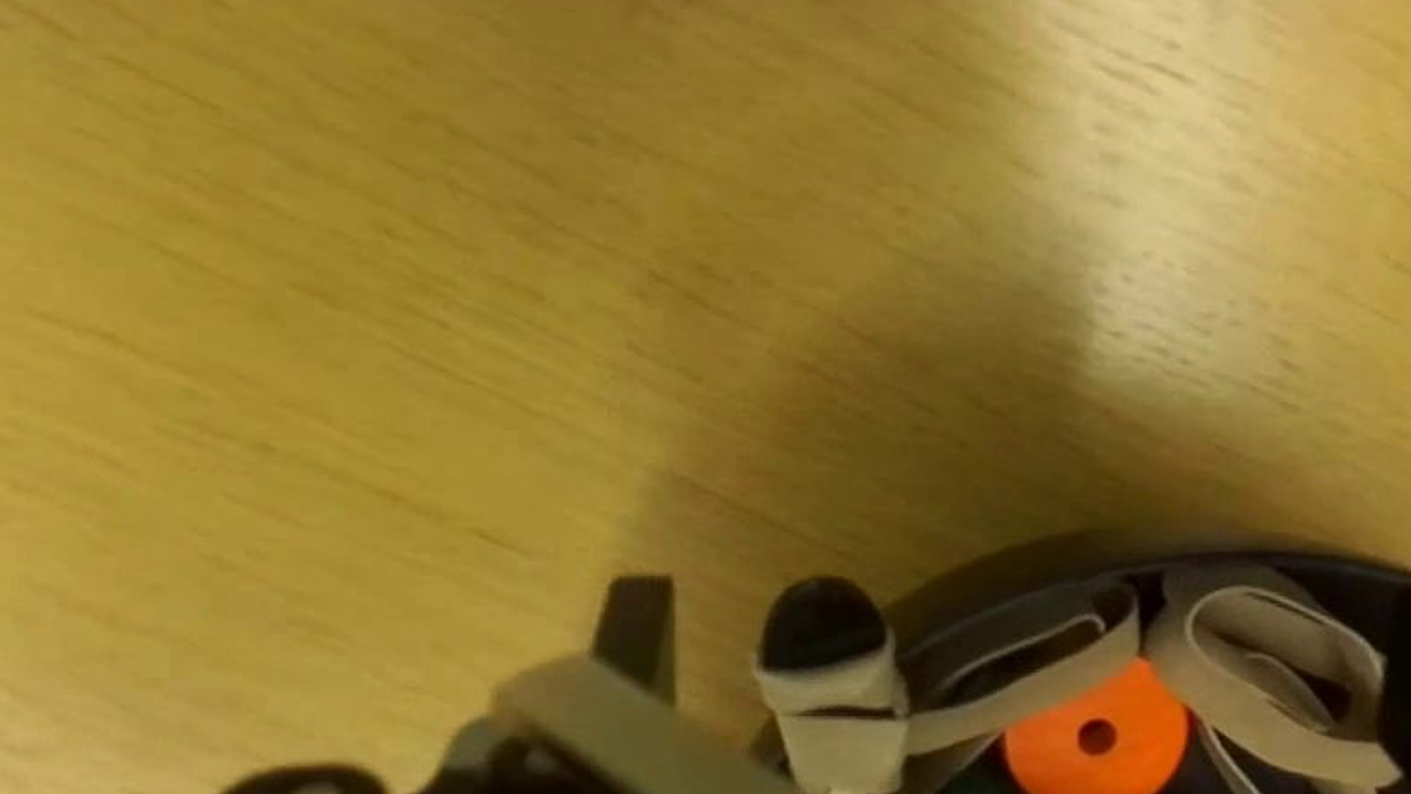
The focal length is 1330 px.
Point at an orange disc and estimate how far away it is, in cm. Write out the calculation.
Position in the image: (1097, 745)
Edge pixels: (1026, 791), (1184, 708)
Size in pixels = √((1184 - 1026)² + (791 - 708)²) = 178 px
Real size ≈ 3.2 cm
Depth = focal length · real size / size in pixels = 1330 · 3.2 / 178 = 23.9 cm
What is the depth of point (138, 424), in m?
0.24
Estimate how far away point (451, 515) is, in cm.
25.1
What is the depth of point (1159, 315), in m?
0.25
